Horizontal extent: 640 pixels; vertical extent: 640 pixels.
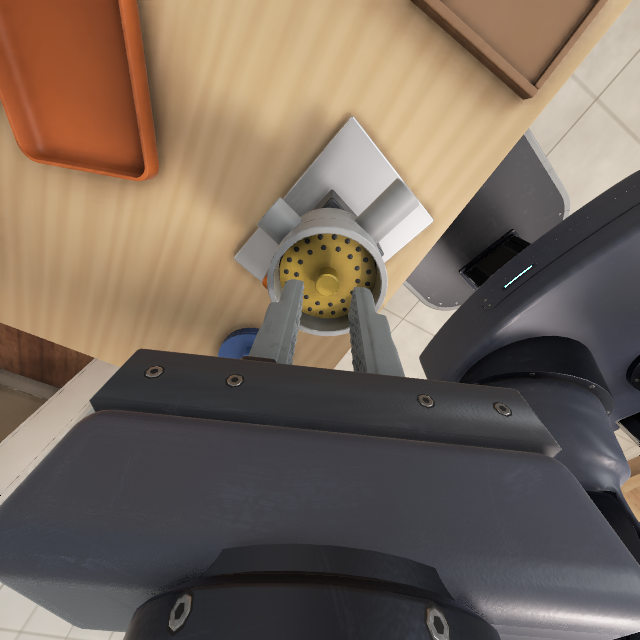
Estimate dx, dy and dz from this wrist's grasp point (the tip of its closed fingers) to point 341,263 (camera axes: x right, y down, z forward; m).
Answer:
(0.010, -0.024, 0.016)

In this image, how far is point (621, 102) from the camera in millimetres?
824

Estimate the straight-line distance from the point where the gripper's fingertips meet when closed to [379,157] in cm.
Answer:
13.7

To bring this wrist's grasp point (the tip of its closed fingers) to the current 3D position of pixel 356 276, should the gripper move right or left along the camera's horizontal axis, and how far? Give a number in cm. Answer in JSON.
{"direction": "right", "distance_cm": 2.1}

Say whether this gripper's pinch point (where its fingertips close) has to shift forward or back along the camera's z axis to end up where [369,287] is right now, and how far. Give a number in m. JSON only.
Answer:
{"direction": "forward", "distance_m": 0.025}

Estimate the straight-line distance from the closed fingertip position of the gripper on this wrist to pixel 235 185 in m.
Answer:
0.153

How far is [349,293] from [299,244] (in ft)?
0.158

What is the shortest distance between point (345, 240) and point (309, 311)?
2.27 inches

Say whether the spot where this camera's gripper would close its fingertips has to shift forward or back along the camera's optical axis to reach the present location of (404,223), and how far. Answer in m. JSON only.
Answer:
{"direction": "forward", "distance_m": 0.082}

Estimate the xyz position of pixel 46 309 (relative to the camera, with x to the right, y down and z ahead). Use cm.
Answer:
(-32.1, -1.2, 32.0)

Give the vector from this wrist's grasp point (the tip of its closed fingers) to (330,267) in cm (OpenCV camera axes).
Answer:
(0.3, -2.2, 1.7)

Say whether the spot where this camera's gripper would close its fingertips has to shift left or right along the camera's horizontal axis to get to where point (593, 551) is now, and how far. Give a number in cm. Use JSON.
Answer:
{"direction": "right", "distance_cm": 4.2}

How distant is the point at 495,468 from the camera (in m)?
0.057

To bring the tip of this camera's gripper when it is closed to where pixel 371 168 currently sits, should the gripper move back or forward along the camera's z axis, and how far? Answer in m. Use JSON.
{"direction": "forward", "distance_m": 0.060}

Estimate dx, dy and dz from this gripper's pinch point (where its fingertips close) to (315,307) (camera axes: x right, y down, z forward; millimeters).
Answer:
(-7, 4, 35)

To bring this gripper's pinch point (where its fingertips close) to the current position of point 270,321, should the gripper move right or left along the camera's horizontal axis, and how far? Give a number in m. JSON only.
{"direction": "left", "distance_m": 0.026}

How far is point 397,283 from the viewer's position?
28.5 cm

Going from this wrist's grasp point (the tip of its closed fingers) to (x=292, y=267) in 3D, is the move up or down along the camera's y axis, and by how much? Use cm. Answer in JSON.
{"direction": "up", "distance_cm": 2.2}

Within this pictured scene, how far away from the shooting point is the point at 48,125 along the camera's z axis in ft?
0.716

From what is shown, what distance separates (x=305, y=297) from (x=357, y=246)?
5.0cm
